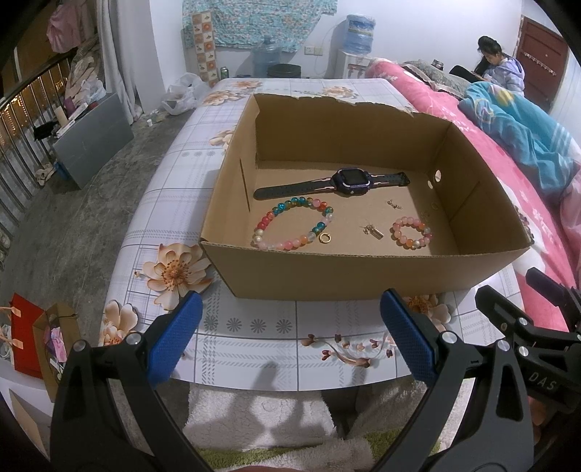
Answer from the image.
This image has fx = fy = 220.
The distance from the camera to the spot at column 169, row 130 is 125 cm.
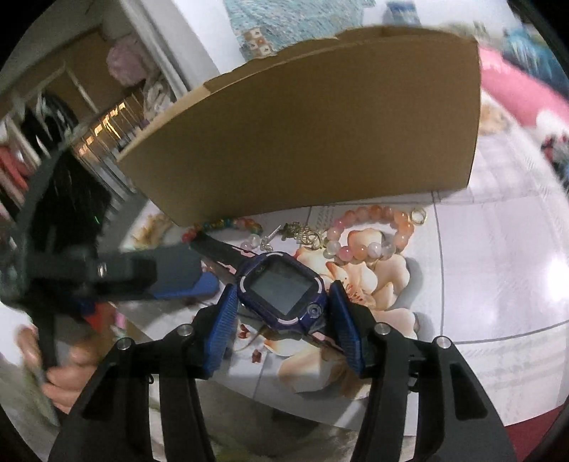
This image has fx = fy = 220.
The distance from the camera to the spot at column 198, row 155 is 15 cm.
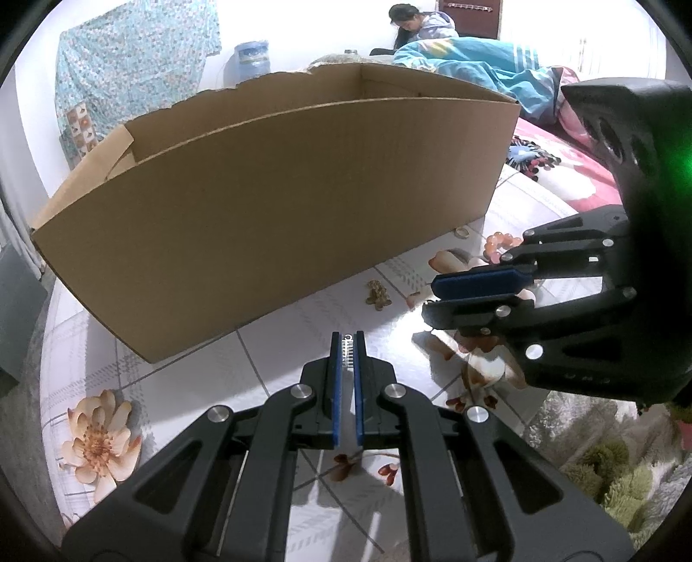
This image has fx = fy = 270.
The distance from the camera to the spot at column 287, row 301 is 16 cm.
